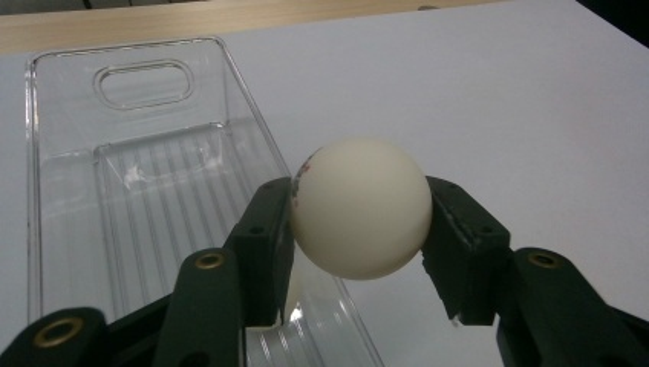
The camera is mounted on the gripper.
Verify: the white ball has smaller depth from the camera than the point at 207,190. Yes.
